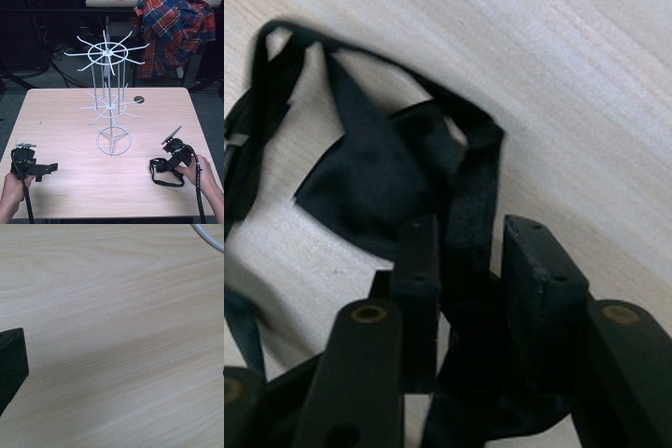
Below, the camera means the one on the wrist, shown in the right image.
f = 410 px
Operator: How far would I have to move to get from the spot at pixel (261, 61) to the spot at pixel (435, 234) in a straight line?
A: 4.3 cm
B: 7.4 cm
Robot: B: 7.4 cm
Operator: Which is nearest the camera out of the spot at pixel (261, 61) and the spot at pixel (435, 234)?
A: the spot at pixel (435, 234)
B: the spot at pixel (261, 61)
Robot: A: the spot at pixel (435, 234)
Operator: From this vantage point, how far off is the spot at pixel (427, 126)?
A: 10.5 cm
B: 17.8 cm
Robot: A: 10.5 cm
Operator: Please tell me the depth of the spot at pixel (616, 317) as seen from the camera.
A: 7.2 cm
B: 4.1 cm
Robot: A: 7.2 cm
